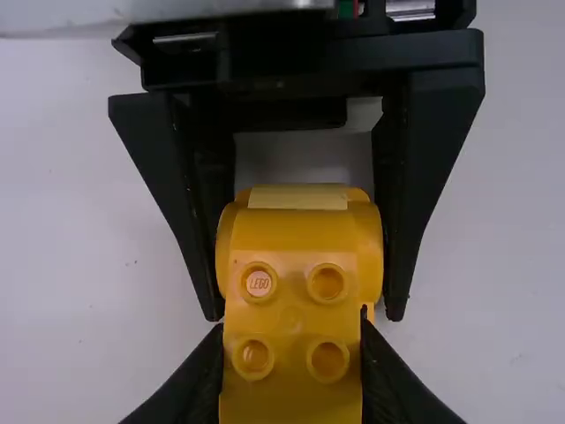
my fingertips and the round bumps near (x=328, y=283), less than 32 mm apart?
Yep
